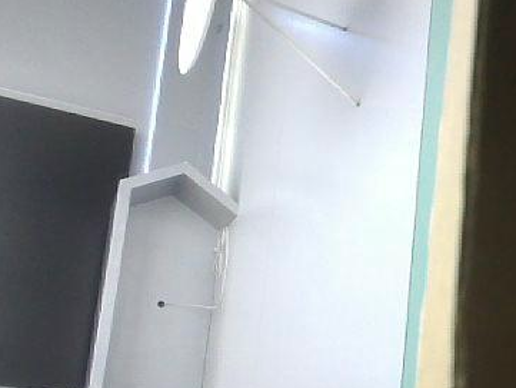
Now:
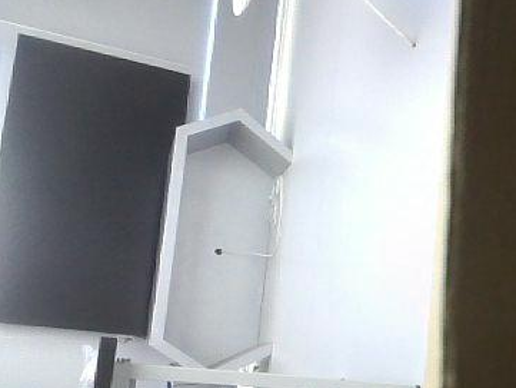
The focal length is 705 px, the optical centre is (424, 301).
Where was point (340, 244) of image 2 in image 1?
[286, 295]
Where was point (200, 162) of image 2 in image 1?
[144, 214]
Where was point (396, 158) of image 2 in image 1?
[341, 212]
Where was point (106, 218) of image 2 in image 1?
[44, 271]
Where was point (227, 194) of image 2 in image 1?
[171, 246]
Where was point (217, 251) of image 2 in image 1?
[160, 304]
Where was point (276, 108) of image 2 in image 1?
[222, 162]
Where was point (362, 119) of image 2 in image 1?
[308, 174]
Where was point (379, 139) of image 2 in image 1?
[324, 193]
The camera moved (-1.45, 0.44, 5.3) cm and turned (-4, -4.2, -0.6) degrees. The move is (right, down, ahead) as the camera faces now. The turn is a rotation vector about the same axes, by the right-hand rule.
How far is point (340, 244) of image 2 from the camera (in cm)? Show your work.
Match in image 1: (286, 295)
Lens distortion: small
With the camera's turn undone = (286, 295) rotated by (4, 4.2, 0.6) degrees = (339, 245)
Shift in x = 339 - 340 = -1 px, too small to triangulate
Estimated depth ≈ 381.7 cm
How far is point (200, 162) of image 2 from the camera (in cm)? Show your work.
Match in image 1: (144, 214)
Lens distortion: small
With the camera's turn undone = (144, 214) rotated by (4, 4.2, 0.6) degrees = (201, 164)
Shift in y = 164 - 162 = 2 px, too small to triangulate
Estimated depth ≈ 540.9 cm
